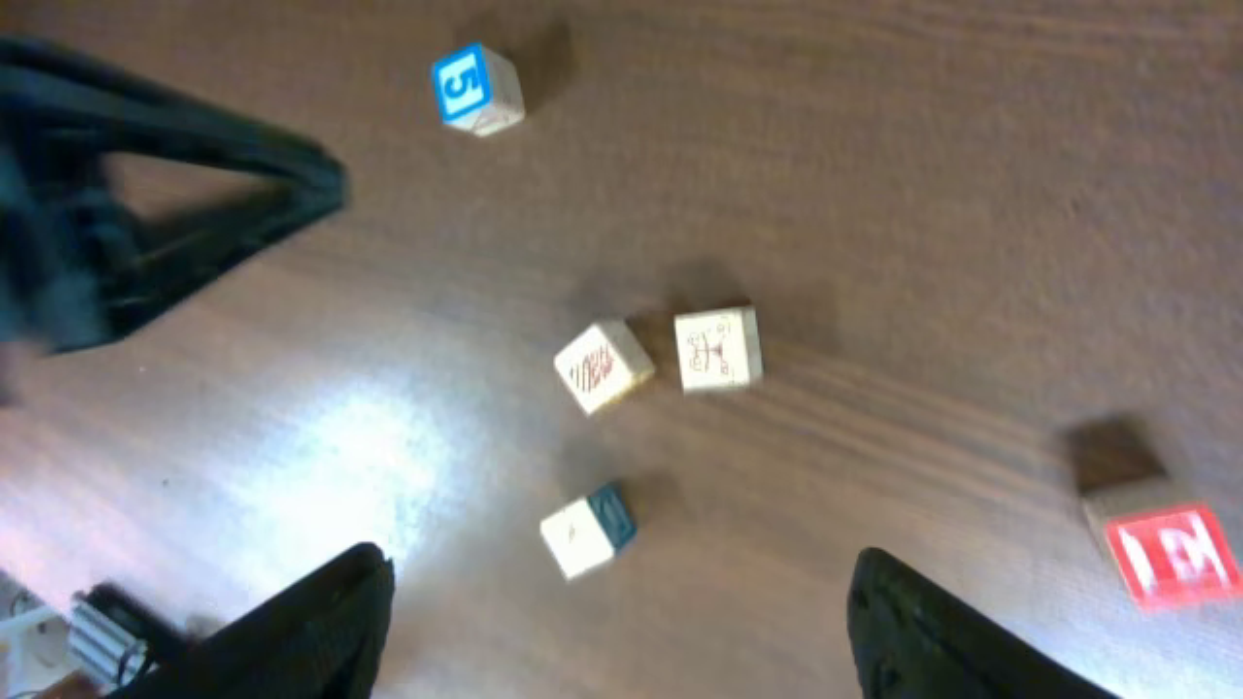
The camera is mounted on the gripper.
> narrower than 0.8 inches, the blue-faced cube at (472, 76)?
No.
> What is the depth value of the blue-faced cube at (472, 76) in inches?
11.8
